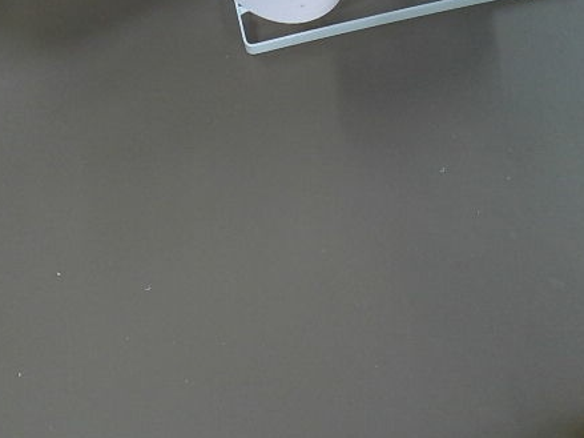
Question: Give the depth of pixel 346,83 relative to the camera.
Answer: 39.6 cm

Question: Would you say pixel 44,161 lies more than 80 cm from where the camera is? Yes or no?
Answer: no

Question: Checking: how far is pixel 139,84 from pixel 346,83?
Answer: 13.4 cm

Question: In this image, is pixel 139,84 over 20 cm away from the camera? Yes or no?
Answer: yes

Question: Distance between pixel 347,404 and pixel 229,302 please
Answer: 9.3 cm

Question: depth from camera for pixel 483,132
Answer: 39.3 cm

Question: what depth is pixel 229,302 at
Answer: 38.3 cm

